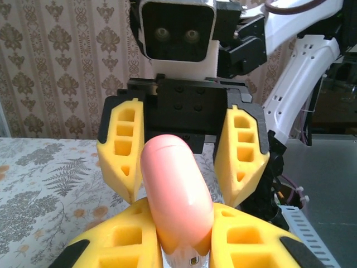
Input: I need to know which of pixel [147, 117] and the case at [178, 190] is farther from the camera. Reply in plain English.
Output: Pixel [147, 117] is the farther one.
Input: how far is pixel [147, 117] from the case at [178, 190] in real life
Reply in plain English.
Output: Approximately 4.7 inches.
Input: Estimate the distance from the camera to pixel [59, 63]. Reply in plain English.
Output: Pixel [59, 63] sits about 25.7 inches away.
